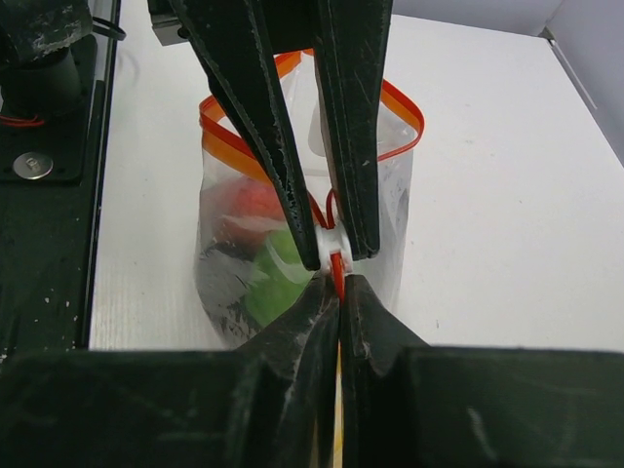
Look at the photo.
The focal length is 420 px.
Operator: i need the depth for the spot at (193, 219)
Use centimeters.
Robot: 40.9 cm.
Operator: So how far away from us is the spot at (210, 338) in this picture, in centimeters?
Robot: 35.6 cm.
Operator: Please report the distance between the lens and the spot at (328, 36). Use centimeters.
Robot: 9.8 cm.
